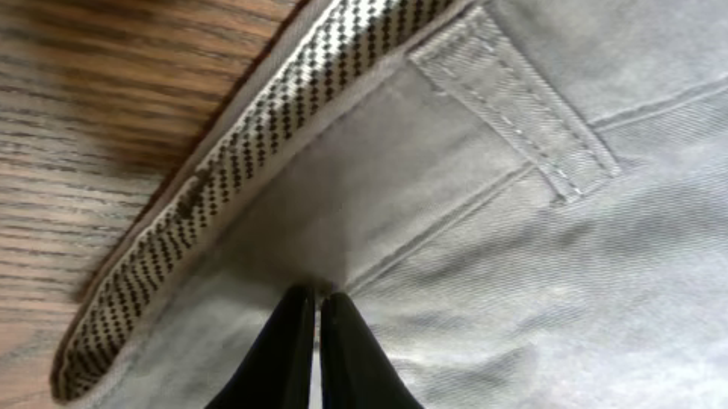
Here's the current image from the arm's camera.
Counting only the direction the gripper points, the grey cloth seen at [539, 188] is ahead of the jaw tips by 0.5 centimetres.
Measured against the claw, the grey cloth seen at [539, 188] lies right.
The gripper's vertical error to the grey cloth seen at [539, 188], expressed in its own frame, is 2.5 centimetres up.
